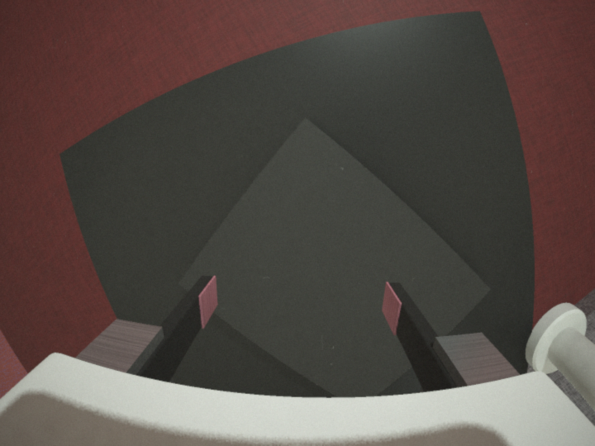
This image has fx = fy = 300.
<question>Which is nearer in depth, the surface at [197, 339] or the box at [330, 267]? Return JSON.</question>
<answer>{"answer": "box at [330, 267]"}</answer>
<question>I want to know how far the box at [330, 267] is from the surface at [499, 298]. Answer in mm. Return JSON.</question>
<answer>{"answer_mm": 182}</answer>
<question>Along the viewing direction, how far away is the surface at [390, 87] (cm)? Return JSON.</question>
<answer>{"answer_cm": 22.2}</answer>
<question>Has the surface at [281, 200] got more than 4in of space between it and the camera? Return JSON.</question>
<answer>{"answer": true}</answer>
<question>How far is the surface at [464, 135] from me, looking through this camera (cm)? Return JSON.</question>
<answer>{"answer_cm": 22.4}</answer>
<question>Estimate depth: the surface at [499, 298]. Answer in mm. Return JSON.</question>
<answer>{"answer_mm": 252}</answer>
